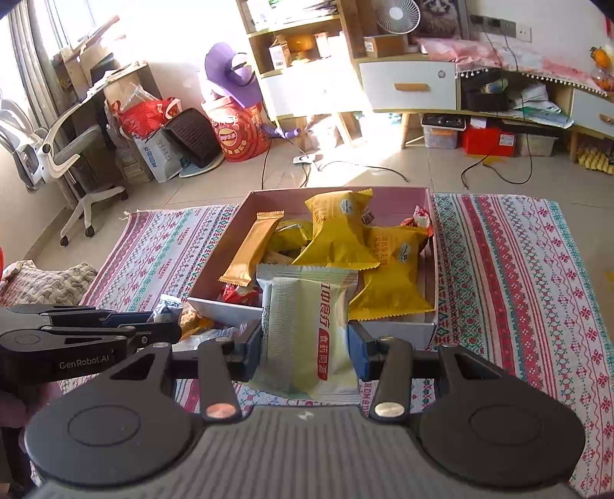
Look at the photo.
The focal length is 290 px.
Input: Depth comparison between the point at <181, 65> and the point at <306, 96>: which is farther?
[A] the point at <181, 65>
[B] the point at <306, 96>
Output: [A]
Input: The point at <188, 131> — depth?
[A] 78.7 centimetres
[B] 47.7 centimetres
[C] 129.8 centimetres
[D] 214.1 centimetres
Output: [C]
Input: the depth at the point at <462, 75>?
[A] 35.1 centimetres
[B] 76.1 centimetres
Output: [B]
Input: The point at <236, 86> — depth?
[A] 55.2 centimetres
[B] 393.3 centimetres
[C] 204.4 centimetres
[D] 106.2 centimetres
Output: [D]
